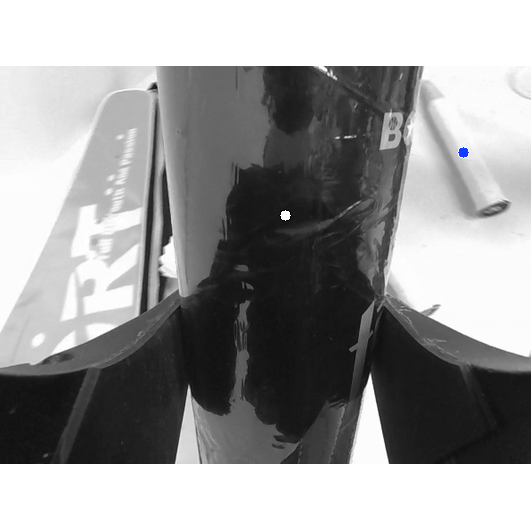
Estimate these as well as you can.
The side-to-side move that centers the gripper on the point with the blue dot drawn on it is 8 inches right.
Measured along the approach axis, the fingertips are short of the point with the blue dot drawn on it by 10 inches.
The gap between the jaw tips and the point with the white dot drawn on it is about 3 inches.
